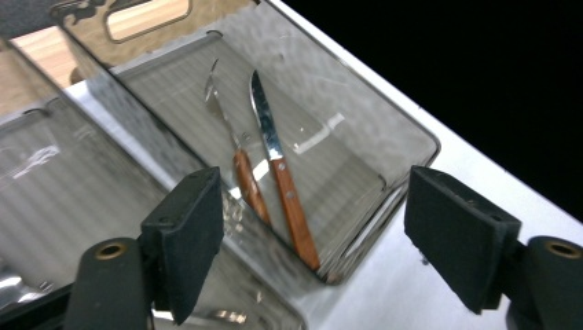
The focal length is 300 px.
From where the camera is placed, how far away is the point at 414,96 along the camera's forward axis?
41.1 centimetres

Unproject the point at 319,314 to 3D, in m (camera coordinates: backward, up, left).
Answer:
(-0.222, -0.112, -0.022)

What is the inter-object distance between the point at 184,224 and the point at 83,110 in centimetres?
14.8

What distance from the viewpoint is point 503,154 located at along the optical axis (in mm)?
411

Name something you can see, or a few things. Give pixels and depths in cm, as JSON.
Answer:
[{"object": "knife", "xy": [278, 165], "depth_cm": 27.0}]

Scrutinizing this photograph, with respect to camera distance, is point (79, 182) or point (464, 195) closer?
point (464, 195)

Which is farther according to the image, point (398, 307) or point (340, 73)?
point (340, 73)

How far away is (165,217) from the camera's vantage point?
0.222 ft

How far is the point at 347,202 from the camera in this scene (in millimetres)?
275

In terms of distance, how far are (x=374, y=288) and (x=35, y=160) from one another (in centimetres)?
28.2

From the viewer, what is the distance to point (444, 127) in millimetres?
366

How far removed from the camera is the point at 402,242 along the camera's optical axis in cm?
27.0

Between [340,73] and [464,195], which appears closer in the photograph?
[464,195]

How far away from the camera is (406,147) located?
26.0 cm

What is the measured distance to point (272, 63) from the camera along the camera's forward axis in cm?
31.3

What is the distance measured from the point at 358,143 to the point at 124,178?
0.210 meters

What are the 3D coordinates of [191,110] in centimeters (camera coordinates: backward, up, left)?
(-28.1, 5.1, 9.3)

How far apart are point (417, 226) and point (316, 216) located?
6.71 inches
